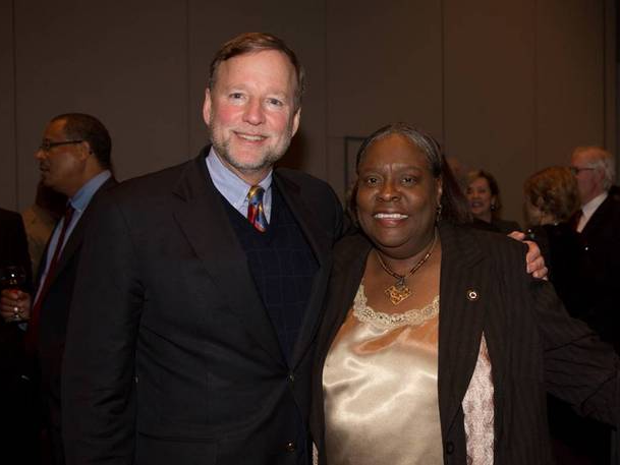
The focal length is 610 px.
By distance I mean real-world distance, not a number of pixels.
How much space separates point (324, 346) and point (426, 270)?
41cm

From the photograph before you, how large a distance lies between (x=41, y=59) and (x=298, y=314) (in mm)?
4125

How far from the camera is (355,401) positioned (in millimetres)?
1851

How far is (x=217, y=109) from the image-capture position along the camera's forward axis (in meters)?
1.81

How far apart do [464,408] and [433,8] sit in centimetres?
588

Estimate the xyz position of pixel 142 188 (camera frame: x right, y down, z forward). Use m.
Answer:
(-0.46, -0.12, 1.69)

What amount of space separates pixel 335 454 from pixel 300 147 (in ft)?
14.7

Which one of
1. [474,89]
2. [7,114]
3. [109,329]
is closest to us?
[109,329]

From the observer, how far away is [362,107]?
6.37 m

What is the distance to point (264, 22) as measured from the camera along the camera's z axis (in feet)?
19.2

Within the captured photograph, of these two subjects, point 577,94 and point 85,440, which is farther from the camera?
point 577,94

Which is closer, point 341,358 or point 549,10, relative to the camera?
point 341,358

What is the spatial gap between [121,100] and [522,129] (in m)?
4.72

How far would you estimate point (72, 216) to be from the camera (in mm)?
2940

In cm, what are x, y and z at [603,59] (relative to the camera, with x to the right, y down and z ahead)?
(378, -223, 793)

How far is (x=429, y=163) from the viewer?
6.35 ft

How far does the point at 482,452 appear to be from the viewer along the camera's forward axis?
174cm

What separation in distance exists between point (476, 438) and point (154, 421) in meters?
0.90

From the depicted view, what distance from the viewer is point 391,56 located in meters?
6.50

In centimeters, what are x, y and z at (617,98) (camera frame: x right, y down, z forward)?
(404, -177, 808)

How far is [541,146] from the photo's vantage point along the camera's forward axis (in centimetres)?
759

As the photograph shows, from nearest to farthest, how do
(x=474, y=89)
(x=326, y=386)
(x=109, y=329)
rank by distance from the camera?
(x=109, y=329), (x=326, y=386), (x=474, y=89)

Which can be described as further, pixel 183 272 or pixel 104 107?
pixel 104 107
